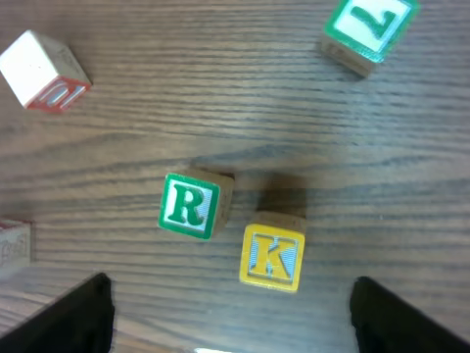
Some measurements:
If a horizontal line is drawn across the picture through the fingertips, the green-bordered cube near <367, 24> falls above it.
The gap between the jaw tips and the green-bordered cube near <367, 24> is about 12 cm.
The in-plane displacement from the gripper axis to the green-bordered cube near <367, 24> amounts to 5 cm right and 7 cm up.
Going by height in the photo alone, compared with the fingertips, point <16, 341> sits lower.
